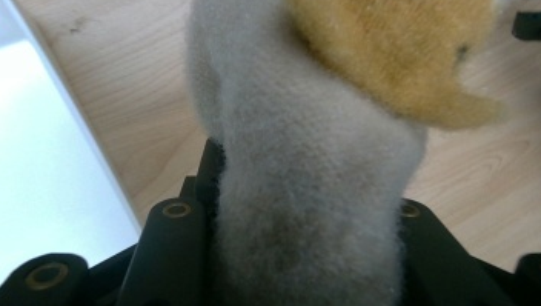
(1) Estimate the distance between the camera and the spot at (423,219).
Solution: 0.081 metres
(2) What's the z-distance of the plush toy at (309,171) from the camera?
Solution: 0.062 metres
